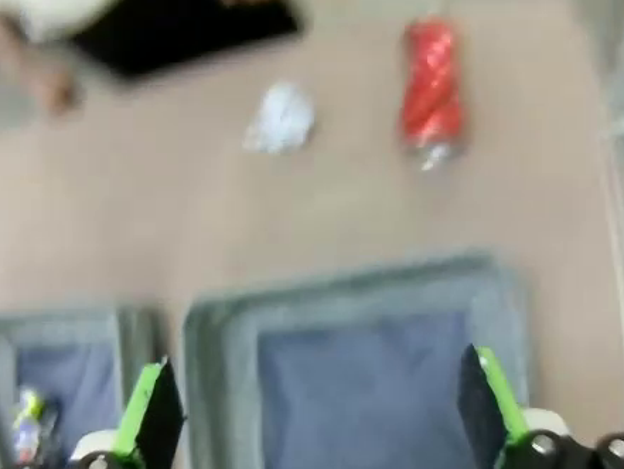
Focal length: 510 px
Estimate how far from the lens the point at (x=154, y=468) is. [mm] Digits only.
113
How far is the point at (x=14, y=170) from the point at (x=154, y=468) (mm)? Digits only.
745
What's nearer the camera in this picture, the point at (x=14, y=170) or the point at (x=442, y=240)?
point at (x=442, y=240)
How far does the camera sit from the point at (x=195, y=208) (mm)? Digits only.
568
